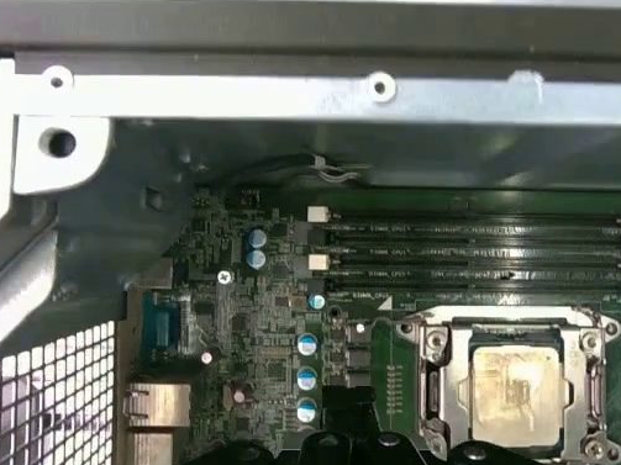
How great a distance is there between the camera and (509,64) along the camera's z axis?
2.95 inches

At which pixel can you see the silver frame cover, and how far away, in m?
(437,391), 0.216 m

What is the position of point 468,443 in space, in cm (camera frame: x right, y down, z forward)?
(3.6, 4.8, 11.1)

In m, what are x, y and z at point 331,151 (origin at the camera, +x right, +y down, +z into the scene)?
(0.007, -0.028, 0.166)

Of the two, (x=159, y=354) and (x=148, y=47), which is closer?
(x=148, y=47)

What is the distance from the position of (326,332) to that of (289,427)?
4.5cm

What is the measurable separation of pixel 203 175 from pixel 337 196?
0.07 meters

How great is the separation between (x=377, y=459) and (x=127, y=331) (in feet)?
0.40

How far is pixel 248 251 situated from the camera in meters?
0.22

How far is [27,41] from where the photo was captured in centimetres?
7.4

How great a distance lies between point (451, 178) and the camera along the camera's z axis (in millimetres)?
203

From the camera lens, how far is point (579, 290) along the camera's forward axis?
22.1 centimetres

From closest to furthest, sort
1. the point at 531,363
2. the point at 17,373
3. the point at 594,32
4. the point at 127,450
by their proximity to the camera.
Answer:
the point at 594,32
the point at 17,373
the point at 127,450
the point at 531,363

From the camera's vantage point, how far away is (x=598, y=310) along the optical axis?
0.730 feet

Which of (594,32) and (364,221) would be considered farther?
(364,221)

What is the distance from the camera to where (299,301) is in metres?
0.22

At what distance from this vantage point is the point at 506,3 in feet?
0.24

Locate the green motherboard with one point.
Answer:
[396, 360]

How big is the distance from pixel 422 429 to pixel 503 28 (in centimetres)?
18.7
